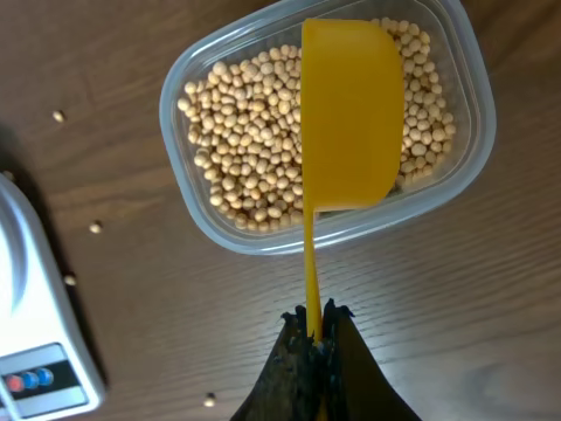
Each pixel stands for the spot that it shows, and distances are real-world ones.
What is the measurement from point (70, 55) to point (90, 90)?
1.20 inches

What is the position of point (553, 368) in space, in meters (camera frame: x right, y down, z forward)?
(0.179, 0.104, 0.235)

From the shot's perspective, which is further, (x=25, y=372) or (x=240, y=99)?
(x=25, y=372)

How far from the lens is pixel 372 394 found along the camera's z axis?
0.195ft

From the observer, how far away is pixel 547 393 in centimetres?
23.7

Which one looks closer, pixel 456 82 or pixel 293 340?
pixel 293 340

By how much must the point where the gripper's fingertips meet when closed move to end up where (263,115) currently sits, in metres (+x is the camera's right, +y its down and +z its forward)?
(-0.016, -0.088, 0.118)

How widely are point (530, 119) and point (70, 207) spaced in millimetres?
333

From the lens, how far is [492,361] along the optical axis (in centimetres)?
24.3

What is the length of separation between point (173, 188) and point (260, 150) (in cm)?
9.7

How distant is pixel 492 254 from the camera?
0.777 ft

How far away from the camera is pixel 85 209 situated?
0.30 m

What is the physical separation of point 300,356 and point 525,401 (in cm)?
25.5

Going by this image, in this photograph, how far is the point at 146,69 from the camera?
28.1 cm

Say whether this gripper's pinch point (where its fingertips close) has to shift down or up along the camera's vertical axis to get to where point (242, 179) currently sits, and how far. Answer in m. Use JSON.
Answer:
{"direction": "up", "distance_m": 0.052}

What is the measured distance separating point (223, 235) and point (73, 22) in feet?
0.71

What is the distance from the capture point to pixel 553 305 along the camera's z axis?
0.758ft

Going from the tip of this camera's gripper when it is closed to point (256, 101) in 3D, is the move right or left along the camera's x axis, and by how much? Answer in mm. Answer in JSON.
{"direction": "left", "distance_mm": 20}

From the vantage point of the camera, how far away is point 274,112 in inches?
8.35

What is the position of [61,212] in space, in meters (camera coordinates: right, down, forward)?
(-0.170, 0.001, 0.306)

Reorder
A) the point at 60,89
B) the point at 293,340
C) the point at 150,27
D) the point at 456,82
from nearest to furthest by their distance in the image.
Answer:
the point at 293,340, the point at 456,82, the point at 150,27, the point at 60,89

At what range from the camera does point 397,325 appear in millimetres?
256

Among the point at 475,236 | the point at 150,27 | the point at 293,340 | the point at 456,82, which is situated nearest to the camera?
the point at 293,340

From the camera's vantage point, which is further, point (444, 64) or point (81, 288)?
point (81, 288)

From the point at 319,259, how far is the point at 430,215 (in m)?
0.08

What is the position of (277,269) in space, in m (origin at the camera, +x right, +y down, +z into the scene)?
(-0.002, 0.042, 0.271)

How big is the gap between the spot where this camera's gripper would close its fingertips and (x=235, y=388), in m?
0.22
